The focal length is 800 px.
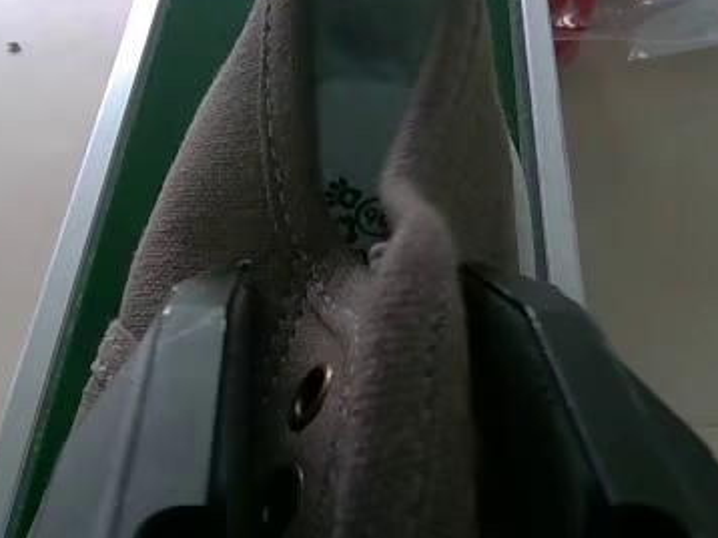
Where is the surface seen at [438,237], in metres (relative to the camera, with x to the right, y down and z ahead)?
(0.008, -0.003, 0.085)

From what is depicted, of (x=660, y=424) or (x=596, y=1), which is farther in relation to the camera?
(x=596, y=1)

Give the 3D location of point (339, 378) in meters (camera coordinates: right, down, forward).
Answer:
(-0.002, 0.011, 0.081)

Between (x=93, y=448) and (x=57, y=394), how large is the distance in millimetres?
60

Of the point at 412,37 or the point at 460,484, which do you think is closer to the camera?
the point at 460,484

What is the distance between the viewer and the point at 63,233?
13.1cm

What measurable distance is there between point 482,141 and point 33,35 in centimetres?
20.1

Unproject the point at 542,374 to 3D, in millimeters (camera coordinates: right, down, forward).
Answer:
(16, 9, 69)

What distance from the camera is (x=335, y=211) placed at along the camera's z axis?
0.105m

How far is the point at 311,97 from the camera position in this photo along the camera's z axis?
0.357ft

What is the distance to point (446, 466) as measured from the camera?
0.227ft

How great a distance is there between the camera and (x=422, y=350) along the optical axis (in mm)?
73

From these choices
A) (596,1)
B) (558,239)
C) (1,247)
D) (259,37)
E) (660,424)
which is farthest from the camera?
(596,1)

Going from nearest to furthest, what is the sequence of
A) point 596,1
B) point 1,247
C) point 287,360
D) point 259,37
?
point 287,360
point 259,37
point 1,247
point 596,1

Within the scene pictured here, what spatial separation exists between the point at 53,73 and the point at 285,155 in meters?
0.174

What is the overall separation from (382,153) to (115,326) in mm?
44

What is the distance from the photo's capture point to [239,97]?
10.7 cm

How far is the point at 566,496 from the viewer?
0.208 ft

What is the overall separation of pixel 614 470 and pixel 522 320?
1.9 centimetres

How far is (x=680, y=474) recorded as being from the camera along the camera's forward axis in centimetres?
6.4

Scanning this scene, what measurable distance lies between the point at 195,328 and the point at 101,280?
2.28 inches

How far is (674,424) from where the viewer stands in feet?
0.222
